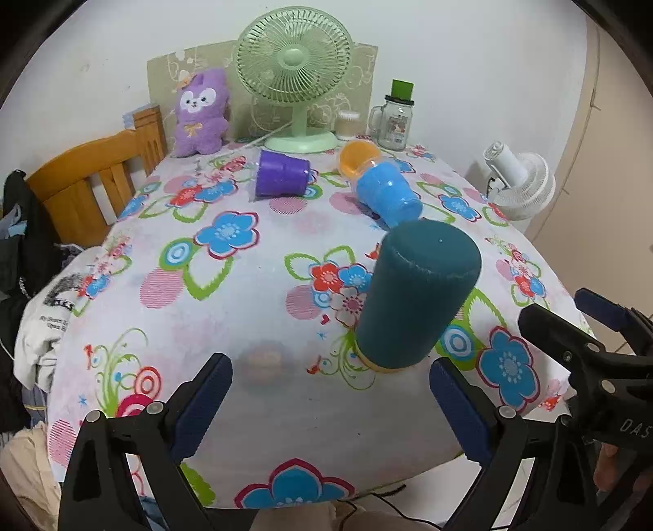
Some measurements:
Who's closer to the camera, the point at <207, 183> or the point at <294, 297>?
the point at <294, 297>
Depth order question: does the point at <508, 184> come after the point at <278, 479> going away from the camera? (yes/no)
yes
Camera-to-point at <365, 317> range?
approximately 17 centimetres
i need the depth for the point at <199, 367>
approximately 18 centimetres
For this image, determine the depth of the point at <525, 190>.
approximately 60 centimetres
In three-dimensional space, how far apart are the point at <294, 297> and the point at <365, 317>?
approximately 9 centimetres
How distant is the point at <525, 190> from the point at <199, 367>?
approximately 94 centimetres
